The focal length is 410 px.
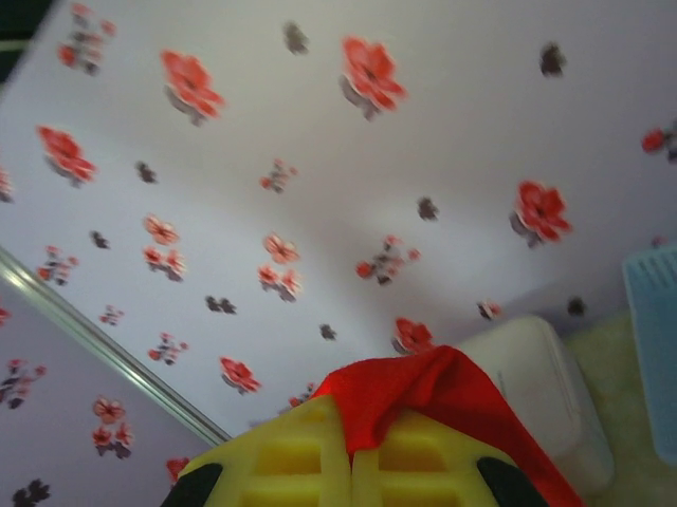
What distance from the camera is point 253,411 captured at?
3.307 feet

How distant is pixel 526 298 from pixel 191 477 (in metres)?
0.758

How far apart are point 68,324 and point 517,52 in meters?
1.032

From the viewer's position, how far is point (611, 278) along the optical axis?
683mm

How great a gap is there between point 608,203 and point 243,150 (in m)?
0.586

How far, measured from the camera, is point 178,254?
81.6 centimetres

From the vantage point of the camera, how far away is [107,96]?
68.1cm

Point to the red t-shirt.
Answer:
(423, 397)

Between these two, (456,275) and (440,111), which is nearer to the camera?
(440,111)

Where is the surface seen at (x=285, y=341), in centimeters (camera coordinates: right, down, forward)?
(-12.1, 18.8, 88.2)

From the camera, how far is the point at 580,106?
0.571 metres

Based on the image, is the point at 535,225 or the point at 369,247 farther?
the point at 369,247

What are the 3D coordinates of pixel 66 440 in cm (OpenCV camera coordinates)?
(-55.2, 37.5, 81.6)

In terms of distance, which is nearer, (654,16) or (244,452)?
(244,452)

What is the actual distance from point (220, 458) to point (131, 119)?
0.760 meters

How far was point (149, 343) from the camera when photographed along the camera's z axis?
957 mm

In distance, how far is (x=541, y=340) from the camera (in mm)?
625

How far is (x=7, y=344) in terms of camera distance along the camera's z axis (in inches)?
32.55
